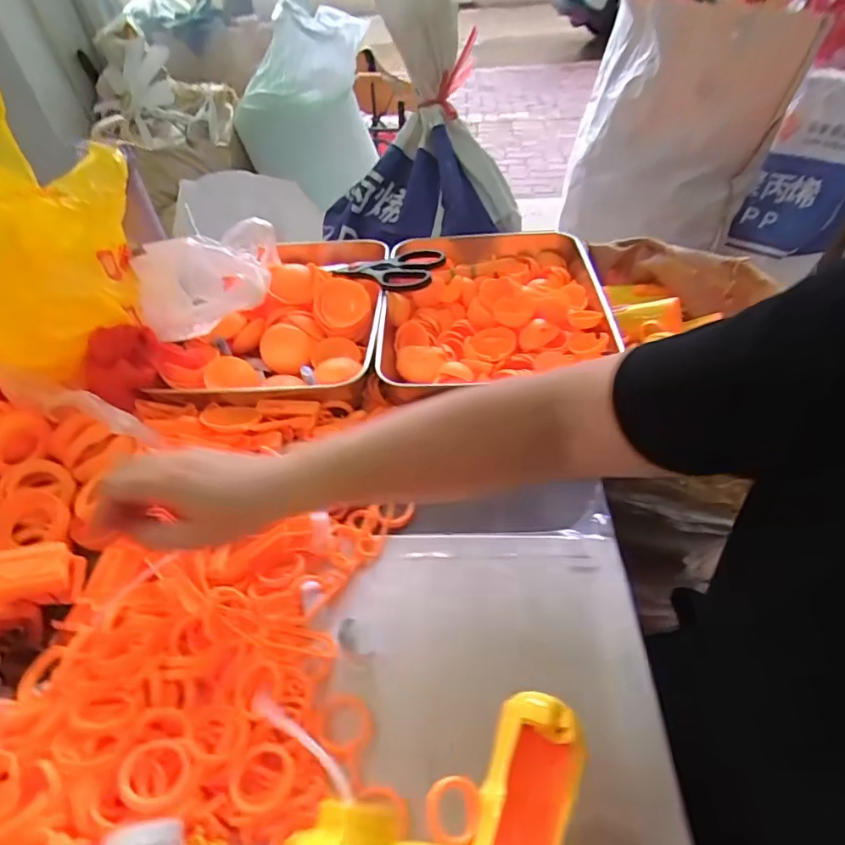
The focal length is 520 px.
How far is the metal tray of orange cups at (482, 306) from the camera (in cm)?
60.0
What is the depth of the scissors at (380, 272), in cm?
62.4
